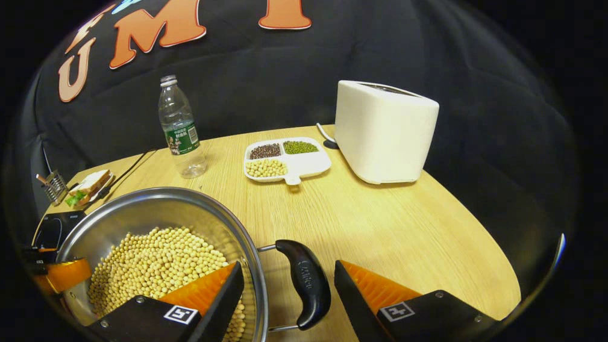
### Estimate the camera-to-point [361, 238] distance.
Measured from the camera, point [361, 238] is 20.2 centimetres away.

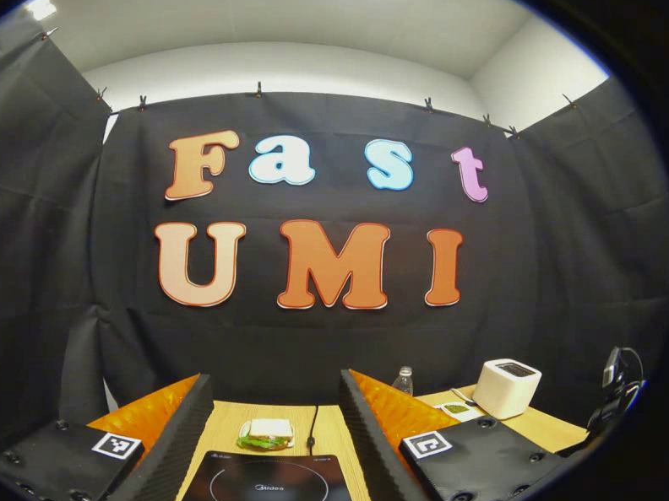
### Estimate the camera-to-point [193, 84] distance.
Measured from the camera, point [193, 84] is 88.8 centimetres away.

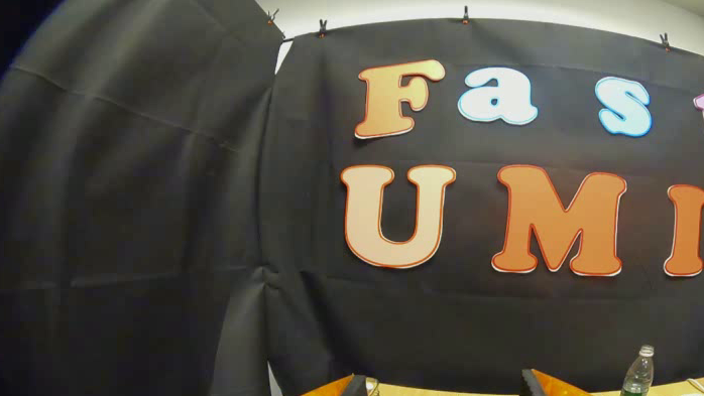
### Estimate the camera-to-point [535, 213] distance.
Measured from the camera, point [535, 213] is 71.1 centimetres away.

